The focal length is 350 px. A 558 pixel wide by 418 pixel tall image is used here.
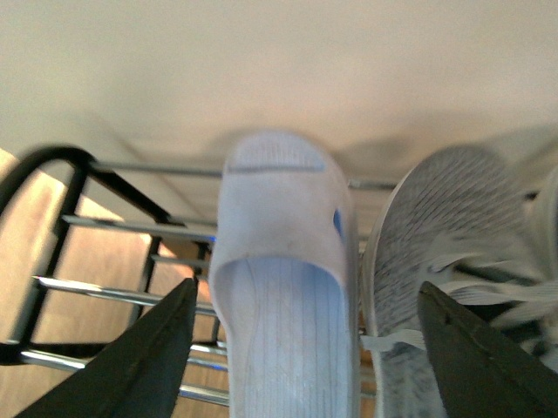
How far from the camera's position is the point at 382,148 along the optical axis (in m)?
0.254

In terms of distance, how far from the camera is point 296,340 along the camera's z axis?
7.83 inches

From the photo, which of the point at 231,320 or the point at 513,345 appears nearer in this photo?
the point at 513,345

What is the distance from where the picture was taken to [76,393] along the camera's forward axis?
0.193 ft

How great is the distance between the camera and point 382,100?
0.702 ft

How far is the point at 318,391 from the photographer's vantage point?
0.628 ft

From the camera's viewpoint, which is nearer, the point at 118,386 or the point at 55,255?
the point at 118,386

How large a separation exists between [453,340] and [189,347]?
0.062 metres

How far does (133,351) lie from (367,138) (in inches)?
8.44

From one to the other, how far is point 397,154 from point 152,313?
223mm

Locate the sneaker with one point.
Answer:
(444, 219)

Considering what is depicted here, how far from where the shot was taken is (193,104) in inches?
9.36

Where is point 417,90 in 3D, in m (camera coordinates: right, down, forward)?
(0.082, -0.073, 0.204)

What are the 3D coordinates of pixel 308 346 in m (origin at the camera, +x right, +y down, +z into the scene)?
(0.016, 0.076, 0.197)

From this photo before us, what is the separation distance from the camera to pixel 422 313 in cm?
9.3

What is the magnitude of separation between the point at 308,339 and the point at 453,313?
125 mm

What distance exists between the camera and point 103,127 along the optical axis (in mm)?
290

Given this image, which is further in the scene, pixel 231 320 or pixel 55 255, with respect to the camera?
pixel 55 255
